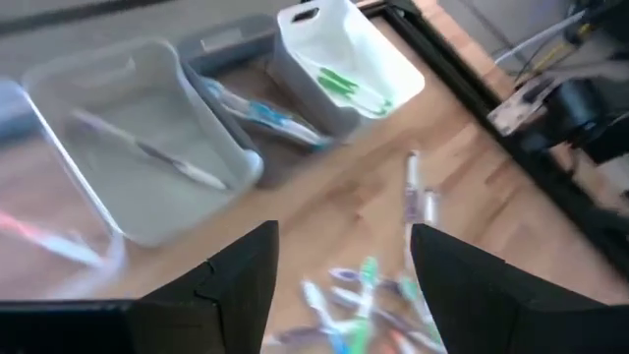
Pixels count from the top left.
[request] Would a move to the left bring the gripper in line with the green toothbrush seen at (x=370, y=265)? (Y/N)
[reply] N.
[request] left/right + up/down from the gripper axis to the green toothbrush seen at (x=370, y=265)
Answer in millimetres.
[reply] Right: 56 millimetres; down: 184 millimetres.
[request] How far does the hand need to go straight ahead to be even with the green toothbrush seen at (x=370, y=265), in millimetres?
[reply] 250 millimetres.
